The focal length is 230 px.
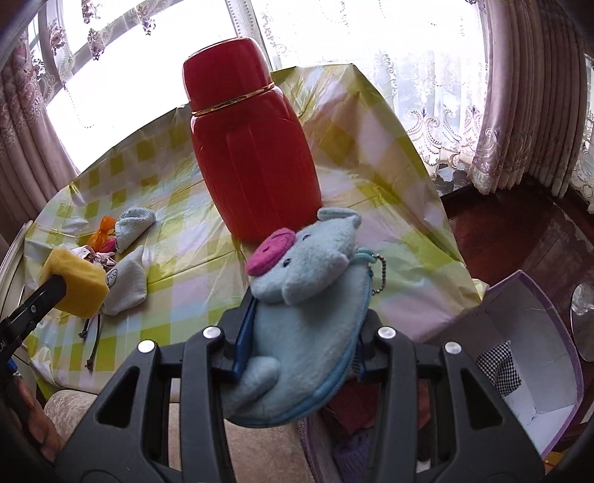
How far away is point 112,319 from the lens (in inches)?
9.47

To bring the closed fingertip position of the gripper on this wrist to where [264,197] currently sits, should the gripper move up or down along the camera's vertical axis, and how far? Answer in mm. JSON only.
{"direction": "up", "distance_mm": 65}

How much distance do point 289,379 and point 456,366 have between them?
0.059 m

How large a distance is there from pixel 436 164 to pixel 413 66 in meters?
0.453

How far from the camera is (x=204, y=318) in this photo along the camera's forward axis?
0.727ft

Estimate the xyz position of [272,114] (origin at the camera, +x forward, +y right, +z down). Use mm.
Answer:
(192, -26, -108)

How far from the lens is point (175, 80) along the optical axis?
1.655 feet

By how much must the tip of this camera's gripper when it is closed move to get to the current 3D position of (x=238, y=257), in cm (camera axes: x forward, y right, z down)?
(14.3, -7.6, -0.4)

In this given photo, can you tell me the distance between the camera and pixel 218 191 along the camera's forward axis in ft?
0.775

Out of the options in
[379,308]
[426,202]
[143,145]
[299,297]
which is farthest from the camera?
[143,145]

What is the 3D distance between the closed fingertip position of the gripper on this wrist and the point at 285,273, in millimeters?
40

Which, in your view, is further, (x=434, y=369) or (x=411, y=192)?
(x=411, y=192)

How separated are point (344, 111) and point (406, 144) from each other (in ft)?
0.348

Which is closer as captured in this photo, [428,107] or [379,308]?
[379,308]

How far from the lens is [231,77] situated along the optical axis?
0.167 m

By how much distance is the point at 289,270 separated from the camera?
0.093 m

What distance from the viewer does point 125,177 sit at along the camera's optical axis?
0.497 m

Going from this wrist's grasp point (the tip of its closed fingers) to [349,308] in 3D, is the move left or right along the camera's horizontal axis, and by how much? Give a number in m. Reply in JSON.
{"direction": "right", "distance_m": 0.017}

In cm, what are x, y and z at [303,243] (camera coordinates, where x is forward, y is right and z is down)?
(10.4, 0.1, 0.5)

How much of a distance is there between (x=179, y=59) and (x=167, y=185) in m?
0.397

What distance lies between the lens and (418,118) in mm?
786

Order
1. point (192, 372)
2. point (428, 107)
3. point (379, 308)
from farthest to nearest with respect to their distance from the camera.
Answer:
point (428, 107) > point (379, 308) > point (192, 372)

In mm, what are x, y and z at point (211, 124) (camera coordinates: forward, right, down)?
(188, -83, -101)

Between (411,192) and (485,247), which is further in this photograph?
(485,247)

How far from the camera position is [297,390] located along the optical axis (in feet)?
0.214

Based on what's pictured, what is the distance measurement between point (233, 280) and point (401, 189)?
224 mm

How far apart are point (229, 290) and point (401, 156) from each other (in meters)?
0.253
